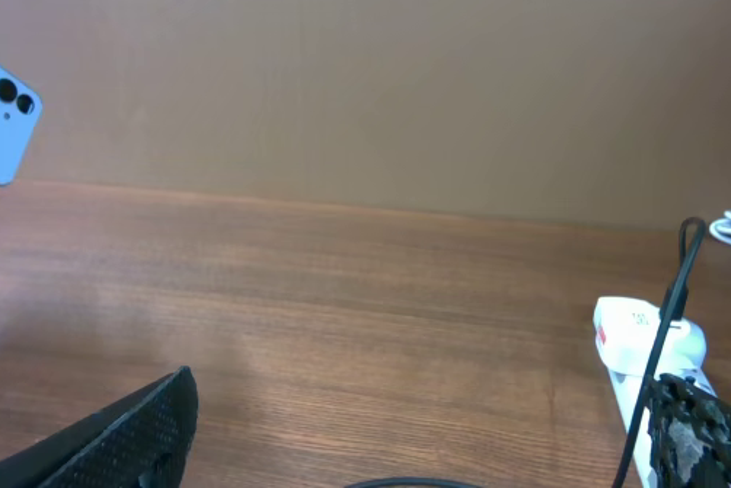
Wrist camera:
The planar move that aligns the end effector with the phone is 26.5 centimeters left and 2.0 centimeters up.
Along where the gripper points, the separation between its tips and the phone is 22.2 centimeters.
